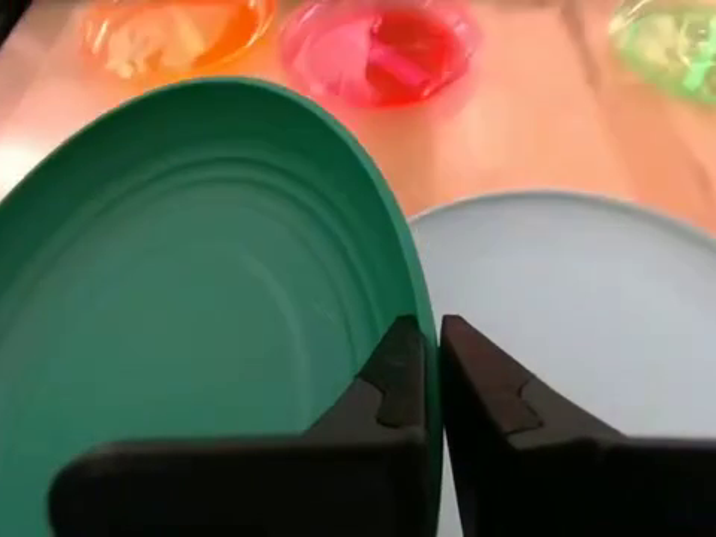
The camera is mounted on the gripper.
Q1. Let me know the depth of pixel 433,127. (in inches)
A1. Depth: 13.0 in.

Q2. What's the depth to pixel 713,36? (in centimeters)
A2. The camera is 36.8 cm from pixel 713,36.

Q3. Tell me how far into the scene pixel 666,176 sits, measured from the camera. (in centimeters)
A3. Its depth is about 29.2 cm.

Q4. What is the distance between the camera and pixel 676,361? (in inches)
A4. 8.6 in, roughly.

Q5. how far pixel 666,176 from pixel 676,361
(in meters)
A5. They're about 0.132 m apart.

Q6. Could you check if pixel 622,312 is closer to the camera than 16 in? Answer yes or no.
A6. Yes

